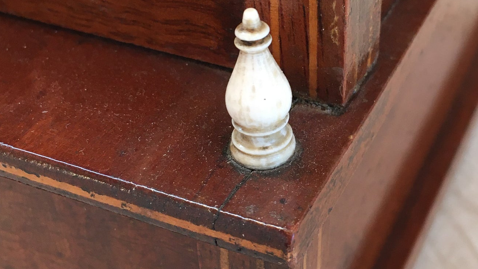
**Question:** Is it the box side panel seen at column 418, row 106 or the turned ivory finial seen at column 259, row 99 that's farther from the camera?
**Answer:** box side panel

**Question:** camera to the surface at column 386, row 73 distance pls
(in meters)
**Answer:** 0.145

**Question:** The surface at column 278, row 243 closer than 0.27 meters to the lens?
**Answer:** yep

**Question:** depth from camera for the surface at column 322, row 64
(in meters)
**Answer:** 0.135

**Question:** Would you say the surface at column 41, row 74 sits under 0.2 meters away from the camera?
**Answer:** yep

